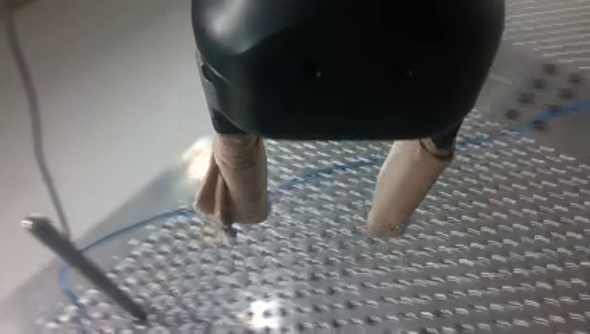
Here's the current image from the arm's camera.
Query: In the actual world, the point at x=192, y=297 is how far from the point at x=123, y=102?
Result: 0.291 meters
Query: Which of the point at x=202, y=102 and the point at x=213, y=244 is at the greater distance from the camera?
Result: The point at x=202, y=102
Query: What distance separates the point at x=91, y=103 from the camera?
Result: 0.542 meters
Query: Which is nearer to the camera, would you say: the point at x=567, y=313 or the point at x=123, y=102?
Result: The point at x=567, y=313
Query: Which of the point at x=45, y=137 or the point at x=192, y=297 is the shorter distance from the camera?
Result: The point at x=192, y=297
